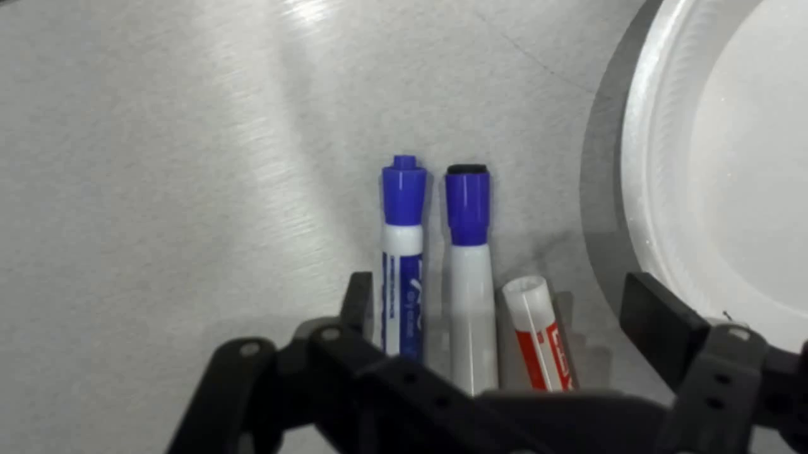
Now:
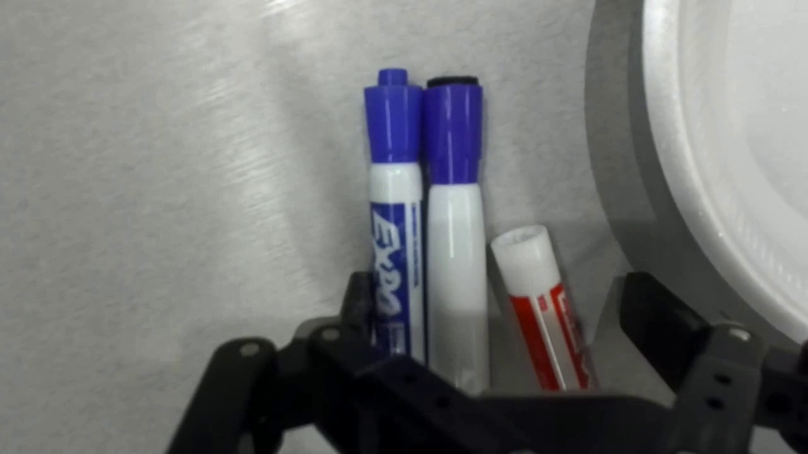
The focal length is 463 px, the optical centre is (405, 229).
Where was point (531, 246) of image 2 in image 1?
[533, 293]
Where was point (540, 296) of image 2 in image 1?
[539, 332]
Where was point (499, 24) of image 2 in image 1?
[516, 123]
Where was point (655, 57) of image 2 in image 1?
[630, 166]
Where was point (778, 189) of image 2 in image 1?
[725, 258]
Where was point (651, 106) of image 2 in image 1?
[625, 200]
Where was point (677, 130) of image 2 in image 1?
[644, 219]
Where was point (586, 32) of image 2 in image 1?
[582, 131]
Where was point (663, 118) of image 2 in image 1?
[634, 209]
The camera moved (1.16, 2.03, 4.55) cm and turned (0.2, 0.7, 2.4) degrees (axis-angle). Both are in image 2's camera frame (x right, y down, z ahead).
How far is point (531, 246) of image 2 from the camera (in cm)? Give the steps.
In image 1: (533, 293)
Lens distortion: small
Without the rotation = (533, 293) rotated by (-0.2, -0.7, -2.4) degrees = (530, 289)
Disparity in y = 289 - 246 = 43 px
Pixels from centre = 289 - 229 = 60 px
Depth = (focal length * move down - pixels from centre * move ahead) / disparity = (463 * 2.03 - 60 * 4.55) / 43 = (939.89 - 273) / 43 = 666.89 / 43 = 15.5 cm
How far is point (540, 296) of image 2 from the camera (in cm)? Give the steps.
In image 1: (539, 332)
Lens distortion: small
Without the rotation = (539, 332) rotated by (-0.2, -0.7, -2.4) degrees = (537, 328)
Disparity in y = 328 - 296 = 32 px
Pixels from centre = 328 - 229 = 99 px
Depth = (focal length * move down - pixels from centre * move ahead) / disparity = (463 * 2.03 - 99 * 4.55) / 32 = (939.89 - 450.45) / 32 = 489.44 / 32 = 15.3 cm
